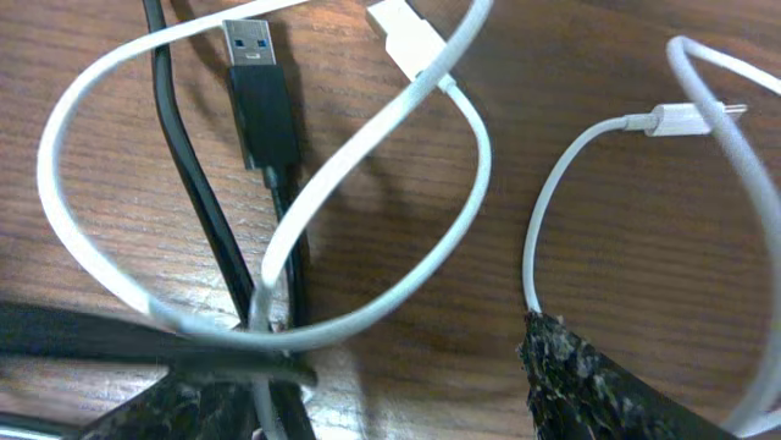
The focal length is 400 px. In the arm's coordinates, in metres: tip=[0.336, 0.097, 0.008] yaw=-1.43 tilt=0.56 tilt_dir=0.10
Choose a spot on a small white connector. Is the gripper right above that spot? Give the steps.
Small white connector: at (683, 119)
Spot straight below the gripper: (384, 349)
Error right in the image ≈ 0.090 m
Error up in the image ≈ 0.068 m
Image right, in the arm's axes = (cos(yaw), sin(yaw)) = (cos(-1.43), sin(-1.43)) = (0.140, -0.990)
Image up, in the arm's axes = (-sin(yaw), cos(yaw)) = (0.990, 0.140)
Move = error right × image right + error up × image up = 0.090 × (0.140, -0.990) + 0.068 × (0.990, 0.140) = (0.080, -0.080) m
Goal = tip + move = (0.336, 0.097) + (0.080, -0.080) = (0.416, 0.017) m
Distance to move = √(0.080² + (-0.080)²) = 0.113 m
Lined up (within 0.02 m)? 0.113 ≥ 0.02, so no
